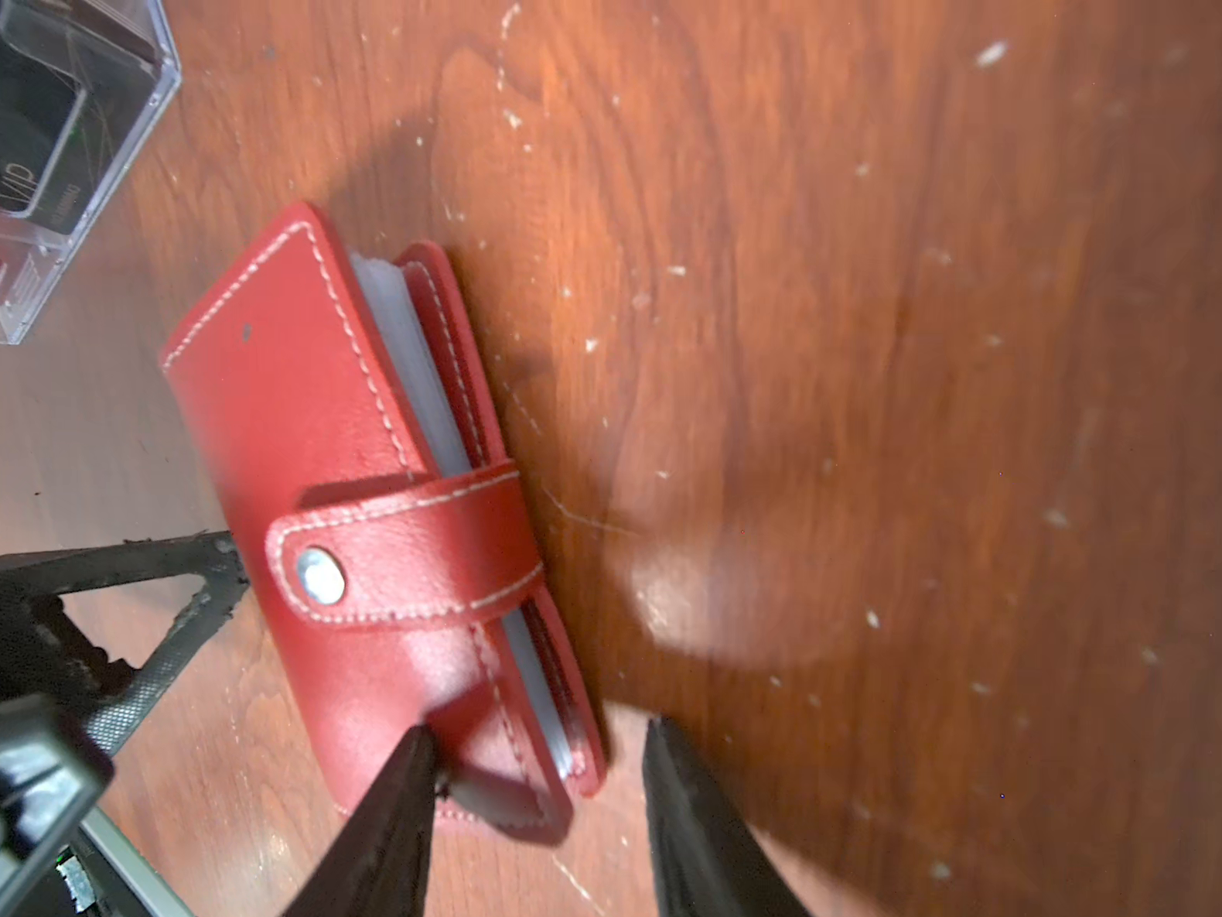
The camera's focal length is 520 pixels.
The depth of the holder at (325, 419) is 3.5 in.
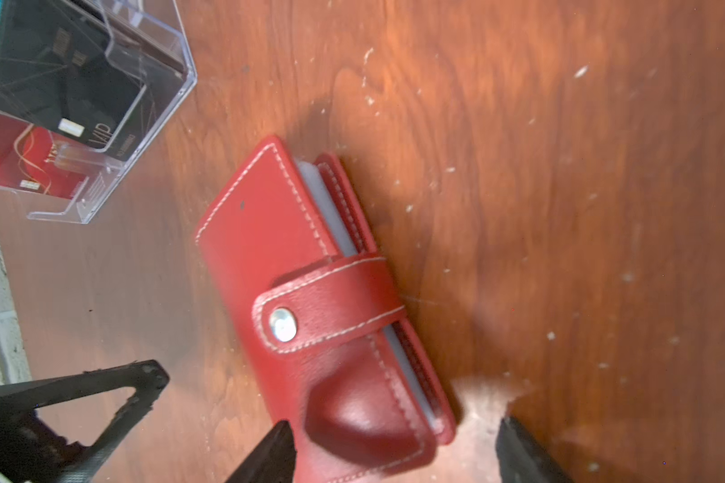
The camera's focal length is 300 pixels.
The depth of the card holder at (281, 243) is 3.9 in.
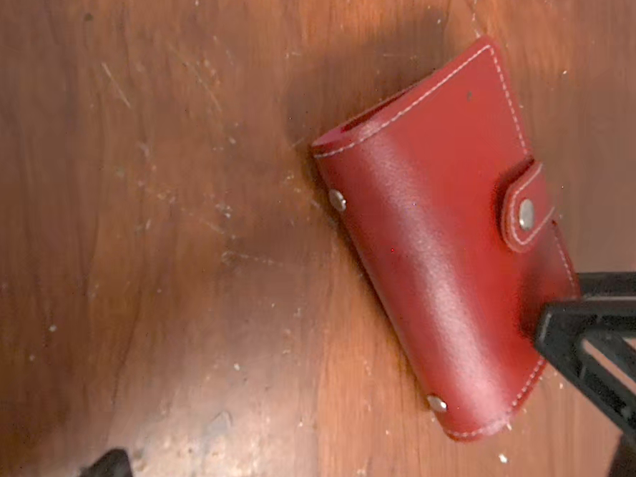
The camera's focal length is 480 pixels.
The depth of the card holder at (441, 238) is 5.5 in.
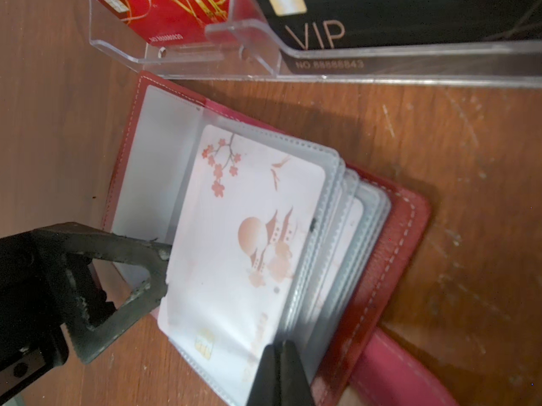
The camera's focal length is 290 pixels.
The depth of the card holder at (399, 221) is 3.4 in.
